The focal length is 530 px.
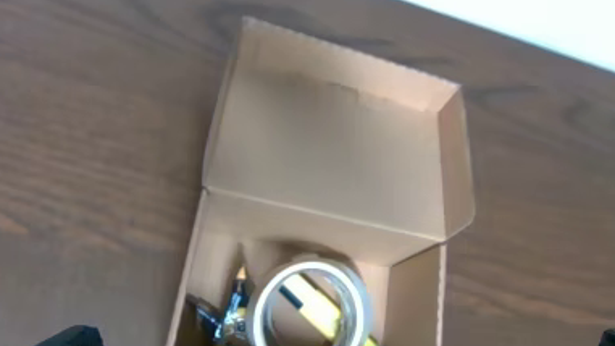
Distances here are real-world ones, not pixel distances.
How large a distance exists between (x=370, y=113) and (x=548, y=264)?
0.272 metres

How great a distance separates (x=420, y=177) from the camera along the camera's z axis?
434 mm

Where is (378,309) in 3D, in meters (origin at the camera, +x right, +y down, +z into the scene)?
(0.066, 0.125, 0.477)

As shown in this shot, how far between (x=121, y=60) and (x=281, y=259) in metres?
0.236

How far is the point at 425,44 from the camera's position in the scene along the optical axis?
608 mm

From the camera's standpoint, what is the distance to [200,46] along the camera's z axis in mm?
525

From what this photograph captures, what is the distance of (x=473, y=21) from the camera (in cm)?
64.5

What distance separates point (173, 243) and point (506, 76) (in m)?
0.434

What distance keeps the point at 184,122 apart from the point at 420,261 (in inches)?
9.72

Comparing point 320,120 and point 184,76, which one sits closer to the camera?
point 320,120

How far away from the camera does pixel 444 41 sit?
619 millimetres

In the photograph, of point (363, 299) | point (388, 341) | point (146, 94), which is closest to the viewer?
point (363, 299)

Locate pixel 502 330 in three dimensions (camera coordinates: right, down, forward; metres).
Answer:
(0.195, 0.157, 0.509)

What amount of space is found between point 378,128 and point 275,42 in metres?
0.112

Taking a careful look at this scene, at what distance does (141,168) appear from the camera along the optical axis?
1.533ft

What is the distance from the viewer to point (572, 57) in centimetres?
67.2

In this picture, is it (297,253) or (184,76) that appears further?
(184,76)

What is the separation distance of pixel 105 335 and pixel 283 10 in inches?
14.20

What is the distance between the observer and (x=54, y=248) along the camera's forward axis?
1.403ft

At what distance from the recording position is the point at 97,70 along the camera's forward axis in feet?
1.602

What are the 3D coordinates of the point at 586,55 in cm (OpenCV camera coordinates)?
(37.6, -15.8, 67.8)

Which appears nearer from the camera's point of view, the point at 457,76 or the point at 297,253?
the point at 297,253

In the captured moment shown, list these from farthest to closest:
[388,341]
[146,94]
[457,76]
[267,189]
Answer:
[457,76], [146,94], [388,341], [267,189]
